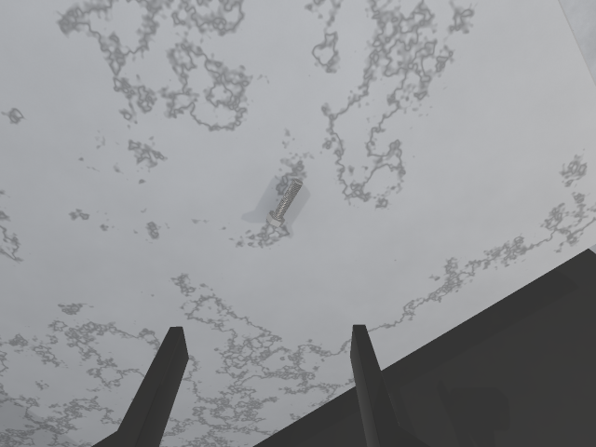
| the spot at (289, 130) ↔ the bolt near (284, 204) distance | 5.3 centimetres. |
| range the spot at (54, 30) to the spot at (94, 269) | 17.7 centimetres. |
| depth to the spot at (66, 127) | 22.3 centimetres. |
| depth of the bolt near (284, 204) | 25.2 centimetres. |
